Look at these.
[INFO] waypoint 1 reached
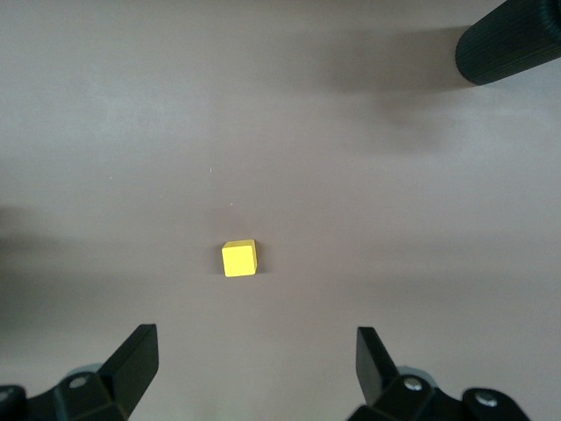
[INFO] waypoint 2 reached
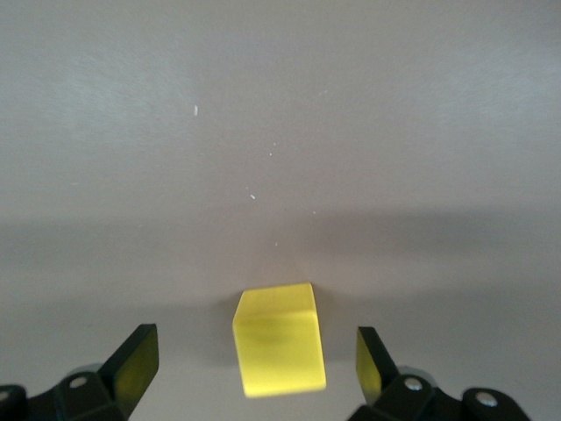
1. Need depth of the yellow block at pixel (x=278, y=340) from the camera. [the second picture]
18.9 centimetres.
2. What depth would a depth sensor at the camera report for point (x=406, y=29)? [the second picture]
20.8 centimetres.
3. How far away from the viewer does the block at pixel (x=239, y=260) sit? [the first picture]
54.5 centimetres.
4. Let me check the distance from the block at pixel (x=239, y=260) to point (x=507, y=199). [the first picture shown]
46.7 centimetres.
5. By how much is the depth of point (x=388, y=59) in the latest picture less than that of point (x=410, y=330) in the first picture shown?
40.5 centimetres.
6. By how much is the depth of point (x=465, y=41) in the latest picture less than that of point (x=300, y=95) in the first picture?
34.8 centimetres.
